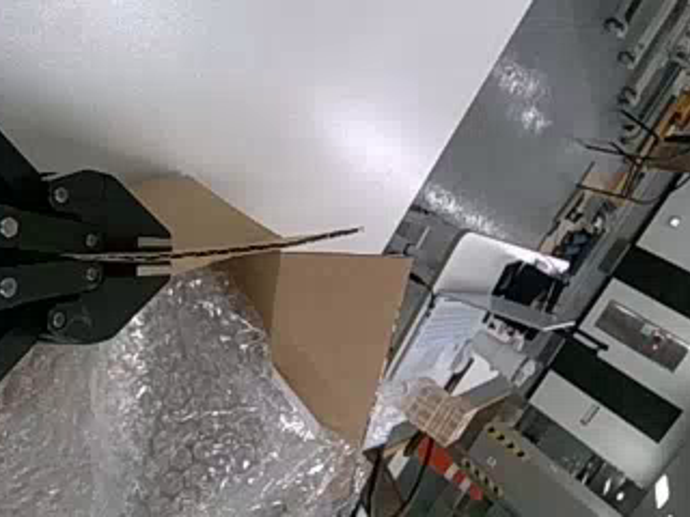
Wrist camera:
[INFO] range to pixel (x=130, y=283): 6.4 inches
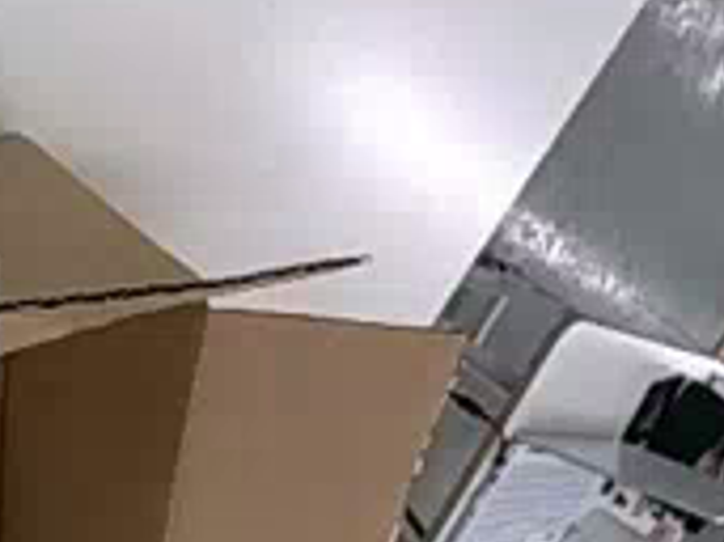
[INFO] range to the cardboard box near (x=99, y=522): 12.0 inches
